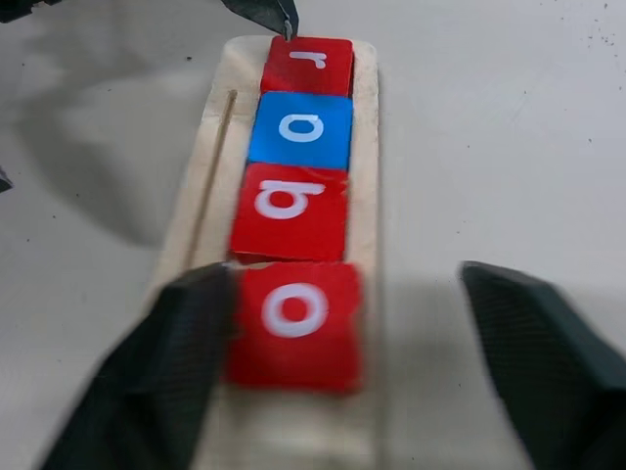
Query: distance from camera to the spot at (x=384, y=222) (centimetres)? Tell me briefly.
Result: Around 11.9 centimeters.
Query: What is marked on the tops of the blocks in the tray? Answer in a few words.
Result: White lowercase letters
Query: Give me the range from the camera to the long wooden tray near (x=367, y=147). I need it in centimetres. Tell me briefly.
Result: About 12.8 centimeters from the camera.
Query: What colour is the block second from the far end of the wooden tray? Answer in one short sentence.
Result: The block is blue.
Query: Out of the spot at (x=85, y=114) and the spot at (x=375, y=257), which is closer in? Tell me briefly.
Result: The spot at (x=375, y=257), by the look of it.
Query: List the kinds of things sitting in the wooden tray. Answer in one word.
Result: Blocks
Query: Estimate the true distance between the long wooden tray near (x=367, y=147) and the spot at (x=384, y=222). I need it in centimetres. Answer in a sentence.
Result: The distance is about 2.7 centimeters.
